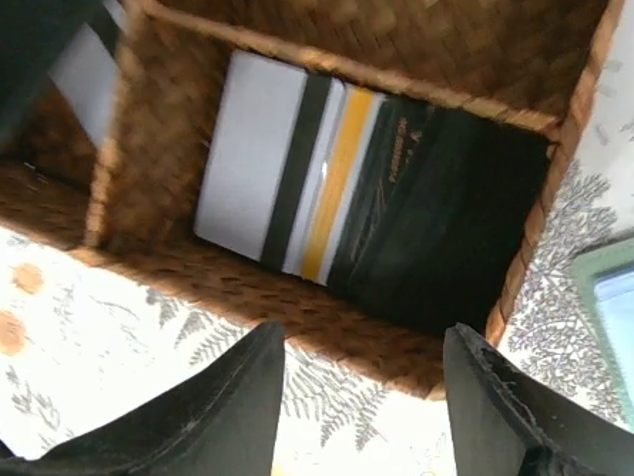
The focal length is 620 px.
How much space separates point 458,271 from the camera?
26.1 centimetres

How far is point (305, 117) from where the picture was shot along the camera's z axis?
11.00 inches

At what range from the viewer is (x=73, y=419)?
0.362 metres

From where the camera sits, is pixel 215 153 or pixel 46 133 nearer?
pixel 215 153

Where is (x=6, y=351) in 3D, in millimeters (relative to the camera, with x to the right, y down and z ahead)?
(-181, 67, 371)

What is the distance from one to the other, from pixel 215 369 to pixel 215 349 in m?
0.212

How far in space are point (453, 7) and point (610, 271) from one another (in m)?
0.125

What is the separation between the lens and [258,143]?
289 millimetres

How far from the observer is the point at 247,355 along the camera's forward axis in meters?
0.119

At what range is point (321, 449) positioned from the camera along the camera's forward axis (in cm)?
30.6

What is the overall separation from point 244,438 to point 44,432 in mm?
318

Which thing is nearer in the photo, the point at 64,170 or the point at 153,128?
the point at 153,128

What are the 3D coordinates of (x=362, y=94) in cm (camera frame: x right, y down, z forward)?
(2.0, -6.2, 26.9)

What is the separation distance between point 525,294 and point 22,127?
0.270 m

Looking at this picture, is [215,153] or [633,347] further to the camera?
[215,153]

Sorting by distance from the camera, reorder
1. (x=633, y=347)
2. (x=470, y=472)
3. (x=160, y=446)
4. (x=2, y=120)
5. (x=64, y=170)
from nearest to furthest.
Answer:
(x=160, y=446) → (x=470, y=472) → (x=2, y=120) → (x=633, y=347) → (x=64, y=170)

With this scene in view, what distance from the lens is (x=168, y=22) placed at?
0.247m

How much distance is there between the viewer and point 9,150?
0.341 meters

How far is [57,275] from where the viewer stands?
349mm

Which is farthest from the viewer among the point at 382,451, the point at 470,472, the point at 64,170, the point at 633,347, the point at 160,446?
the point at 64,170

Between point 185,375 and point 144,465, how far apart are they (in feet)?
0.887

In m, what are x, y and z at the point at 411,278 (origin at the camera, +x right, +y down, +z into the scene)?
(0.041, 0.018, 0.267)

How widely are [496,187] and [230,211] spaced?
4.91 inches
